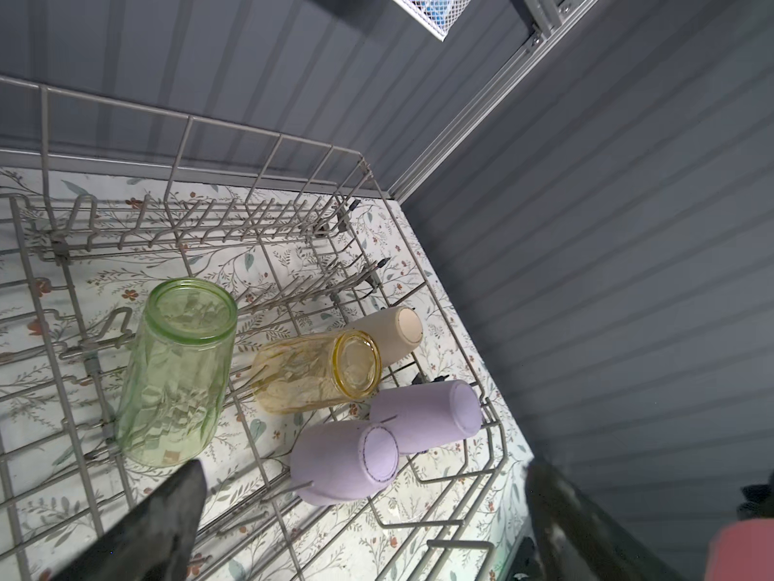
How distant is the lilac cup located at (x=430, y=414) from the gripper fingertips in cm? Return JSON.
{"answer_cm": 30.6}

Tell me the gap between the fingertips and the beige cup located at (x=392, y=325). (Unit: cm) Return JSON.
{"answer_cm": 31.9}

